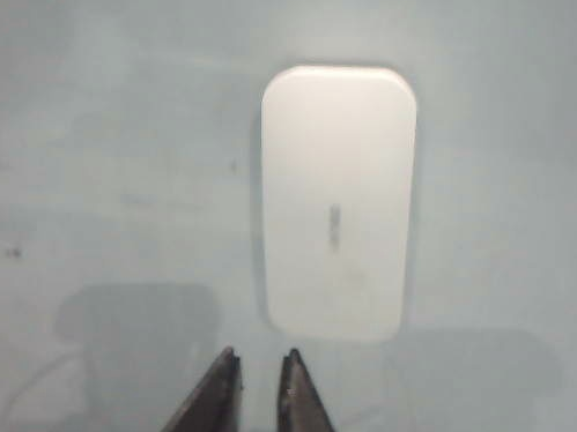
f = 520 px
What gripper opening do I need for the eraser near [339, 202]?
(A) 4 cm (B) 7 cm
B
